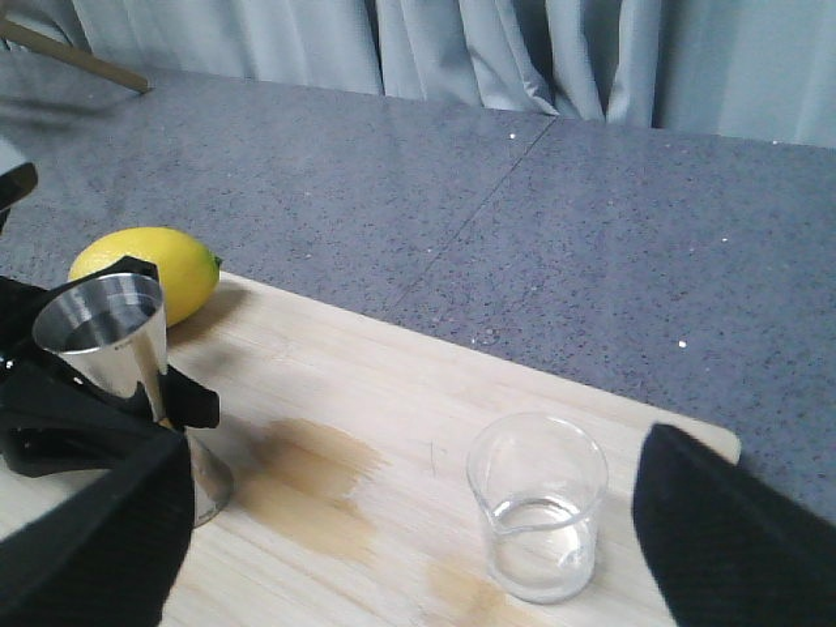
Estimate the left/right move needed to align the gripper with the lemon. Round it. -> left: 0.14 metres
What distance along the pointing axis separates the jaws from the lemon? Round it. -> 0.27 metres
